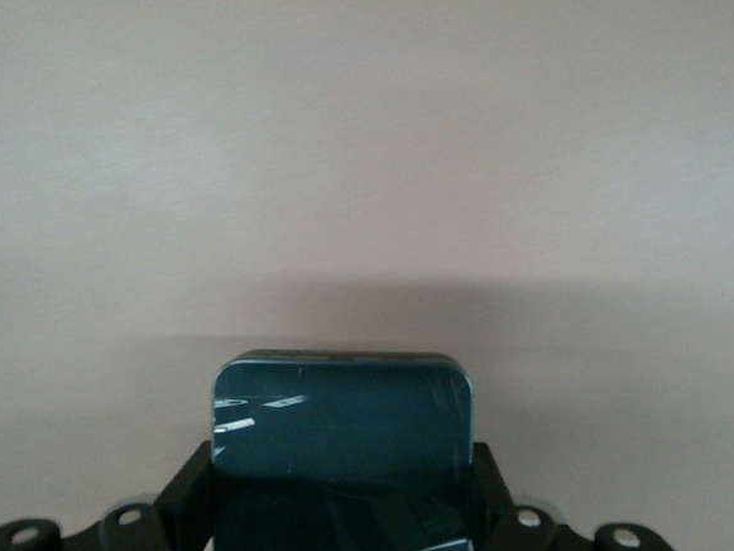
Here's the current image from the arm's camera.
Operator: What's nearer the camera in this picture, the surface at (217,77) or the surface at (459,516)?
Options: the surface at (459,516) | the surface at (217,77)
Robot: the surface at (459,516)
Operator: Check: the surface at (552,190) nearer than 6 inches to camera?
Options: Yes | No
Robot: No
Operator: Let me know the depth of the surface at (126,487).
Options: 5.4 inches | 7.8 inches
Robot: 7.8 inches
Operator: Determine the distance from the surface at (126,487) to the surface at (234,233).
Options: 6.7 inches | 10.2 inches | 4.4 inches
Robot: 4.4 inches
